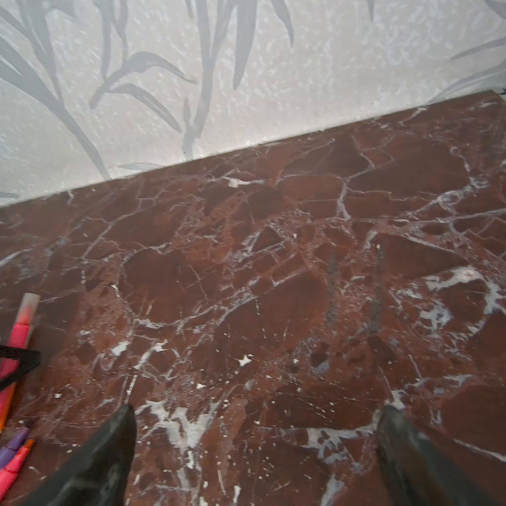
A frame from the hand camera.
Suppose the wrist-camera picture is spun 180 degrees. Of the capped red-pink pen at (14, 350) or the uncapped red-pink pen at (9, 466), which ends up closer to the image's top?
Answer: the uncapped red-pink pen
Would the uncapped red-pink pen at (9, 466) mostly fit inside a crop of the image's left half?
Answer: yes
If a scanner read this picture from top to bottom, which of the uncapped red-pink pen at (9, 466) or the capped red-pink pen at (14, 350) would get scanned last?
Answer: the uncapped red-pink pen
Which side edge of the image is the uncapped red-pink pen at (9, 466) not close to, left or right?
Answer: right
